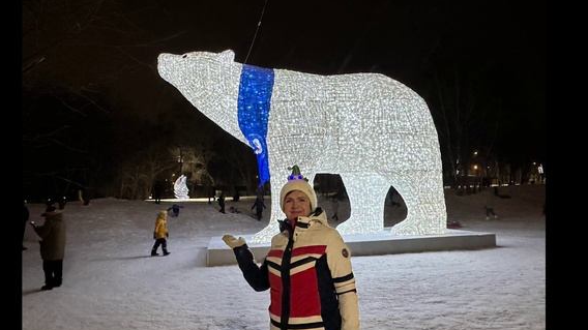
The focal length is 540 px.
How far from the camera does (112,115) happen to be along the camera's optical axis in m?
24.4

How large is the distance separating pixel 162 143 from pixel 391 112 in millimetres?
21353

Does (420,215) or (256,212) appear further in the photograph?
(256,212)

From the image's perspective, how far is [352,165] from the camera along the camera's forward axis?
7.85 meters

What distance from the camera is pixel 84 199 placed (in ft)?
60.6

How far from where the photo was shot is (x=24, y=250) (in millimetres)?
9884

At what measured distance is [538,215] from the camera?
17934mm

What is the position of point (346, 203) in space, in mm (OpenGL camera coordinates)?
(2013, -1475, -20755)

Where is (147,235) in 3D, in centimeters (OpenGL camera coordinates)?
(-333, -160, -1221)

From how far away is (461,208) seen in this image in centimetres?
1983

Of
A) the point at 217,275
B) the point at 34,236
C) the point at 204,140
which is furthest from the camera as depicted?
the point at 204,140

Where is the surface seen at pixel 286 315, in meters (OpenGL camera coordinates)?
(-0.03, -0.62, -2.22)

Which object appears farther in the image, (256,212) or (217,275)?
(256,212)

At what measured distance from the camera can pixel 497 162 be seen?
112 ft

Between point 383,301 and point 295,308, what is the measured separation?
2907 mm

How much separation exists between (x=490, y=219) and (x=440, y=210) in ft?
30.9

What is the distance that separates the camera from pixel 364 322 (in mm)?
4249

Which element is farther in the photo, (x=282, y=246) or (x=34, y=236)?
(x=34, y=236)

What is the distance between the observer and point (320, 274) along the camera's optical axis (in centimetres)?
223

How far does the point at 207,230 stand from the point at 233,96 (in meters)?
6.77

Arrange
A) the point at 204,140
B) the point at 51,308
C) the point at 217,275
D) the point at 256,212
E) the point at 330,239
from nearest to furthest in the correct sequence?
the point at 330,239, the point at 51,308, the point at 217,275, the point at 256,212, the point at 204,140

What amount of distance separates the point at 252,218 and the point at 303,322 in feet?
46.8

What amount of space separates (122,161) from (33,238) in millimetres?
14623
